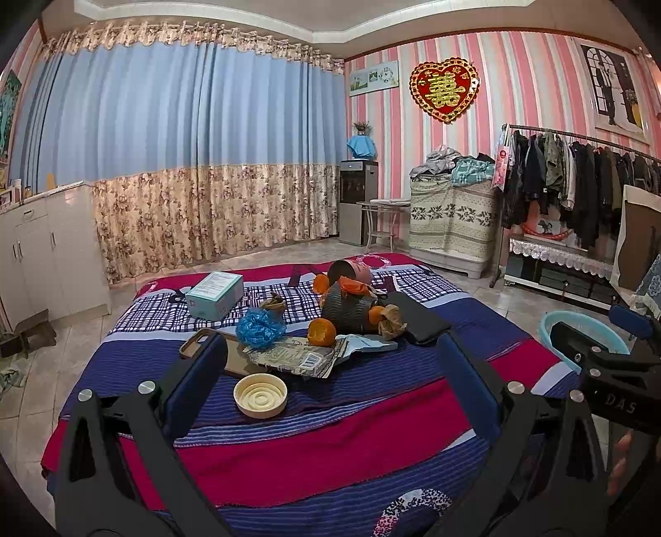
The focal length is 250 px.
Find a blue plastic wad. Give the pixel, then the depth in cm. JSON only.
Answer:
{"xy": [260, 329], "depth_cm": 33.9}

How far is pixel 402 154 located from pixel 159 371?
118.81 inches

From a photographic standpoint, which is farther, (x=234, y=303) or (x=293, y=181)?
(x=293, y=181)

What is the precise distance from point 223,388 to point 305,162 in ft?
9.559

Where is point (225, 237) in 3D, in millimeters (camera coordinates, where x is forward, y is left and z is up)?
(2463, 1072, 264)

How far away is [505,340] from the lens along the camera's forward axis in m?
0.334

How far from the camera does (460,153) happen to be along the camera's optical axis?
2.204 m

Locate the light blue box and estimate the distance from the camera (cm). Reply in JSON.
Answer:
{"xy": [215, 294], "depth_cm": 41.6}

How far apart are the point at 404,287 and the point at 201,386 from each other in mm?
521

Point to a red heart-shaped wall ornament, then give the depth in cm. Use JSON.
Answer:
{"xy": [444, 90], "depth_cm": 208.7}

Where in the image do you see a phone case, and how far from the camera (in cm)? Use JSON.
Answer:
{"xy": [236, 363], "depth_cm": 31.9}

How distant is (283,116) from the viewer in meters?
2.517

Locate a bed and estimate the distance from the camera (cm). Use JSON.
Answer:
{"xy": [331, 446], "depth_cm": 20.0}

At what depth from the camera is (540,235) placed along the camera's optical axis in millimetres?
1720

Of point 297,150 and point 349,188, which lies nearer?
point 297,150

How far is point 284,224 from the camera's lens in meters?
2.913

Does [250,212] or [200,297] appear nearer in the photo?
[200,297]

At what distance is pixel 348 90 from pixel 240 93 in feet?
5.206

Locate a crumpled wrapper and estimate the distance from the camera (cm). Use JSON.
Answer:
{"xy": [298, 357], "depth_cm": 30.0}

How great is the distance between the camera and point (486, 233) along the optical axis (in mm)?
1847

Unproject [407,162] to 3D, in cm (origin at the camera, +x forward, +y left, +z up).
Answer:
(268.8, -88.1, 115.5)

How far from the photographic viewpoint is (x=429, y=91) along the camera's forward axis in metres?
2.209

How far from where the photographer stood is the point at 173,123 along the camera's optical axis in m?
1.764
